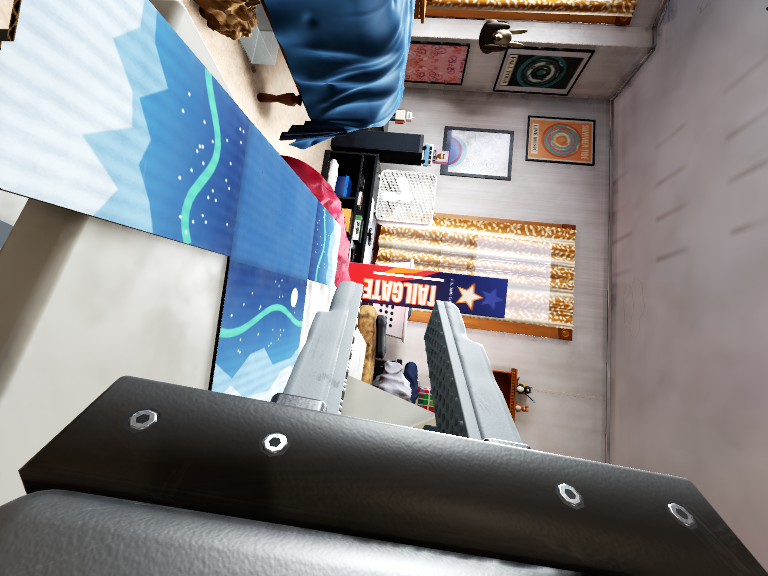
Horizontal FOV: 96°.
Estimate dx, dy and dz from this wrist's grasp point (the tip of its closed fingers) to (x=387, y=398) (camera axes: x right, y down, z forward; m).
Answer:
(0.001, 0.183, 0.450)

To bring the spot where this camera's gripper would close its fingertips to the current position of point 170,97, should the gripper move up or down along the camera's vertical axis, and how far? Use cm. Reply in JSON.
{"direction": "up", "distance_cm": 9.3}

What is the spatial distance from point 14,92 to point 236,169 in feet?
0.382

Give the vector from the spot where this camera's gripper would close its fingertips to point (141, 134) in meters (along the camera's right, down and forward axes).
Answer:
(-0.102, -0.072, -0.015)

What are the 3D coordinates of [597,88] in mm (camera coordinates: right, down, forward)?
(2120, -1981, 3420)

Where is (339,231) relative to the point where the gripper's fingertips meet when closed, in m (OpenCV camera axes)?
(-0.068, -0.091, 0.340)

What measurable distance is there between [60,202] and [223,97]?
111 millimetres

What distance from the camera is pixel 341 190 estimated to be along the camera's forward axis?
10.224 feet

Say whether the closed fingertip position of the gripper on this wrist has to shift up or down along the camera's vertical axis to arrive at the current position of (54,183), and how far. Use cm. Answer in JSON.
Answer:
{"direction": "up", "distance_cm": 4.3}

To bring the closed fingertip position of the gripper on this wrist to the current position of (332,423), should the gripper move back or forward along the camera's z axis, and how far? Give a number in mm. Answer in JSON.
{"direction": "back", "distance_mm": 91}

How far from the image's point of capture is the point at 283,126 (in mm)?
2142

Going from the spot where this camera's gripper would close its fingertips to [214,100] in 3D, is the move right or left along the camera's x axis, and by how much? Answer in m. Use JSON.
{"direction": "left", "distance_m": 0.094}

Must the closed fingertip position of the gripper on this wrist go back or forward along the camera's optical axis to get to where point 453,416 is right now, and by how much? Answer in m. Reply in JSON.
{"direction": "back", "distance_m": 0.058}

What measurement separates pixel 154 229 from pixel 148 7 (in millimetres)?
86

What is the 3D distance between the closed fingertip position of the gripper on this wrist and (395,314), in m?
2.593

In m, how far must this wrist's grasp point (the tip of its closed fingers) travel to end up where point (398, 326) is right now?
2.580

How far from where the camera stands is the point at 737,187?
201.2 centimetres

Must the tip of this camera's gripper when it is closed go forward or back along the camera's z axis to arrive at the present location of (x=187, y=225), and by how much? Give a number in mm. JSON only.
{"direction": "forward", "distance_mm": 19}

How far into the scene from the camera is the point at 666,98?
271.9 centimetres

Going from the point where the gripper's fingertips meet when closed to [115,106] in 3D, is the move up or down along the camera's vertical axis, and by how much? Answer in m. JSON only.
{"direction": "up", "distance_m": 0.076}
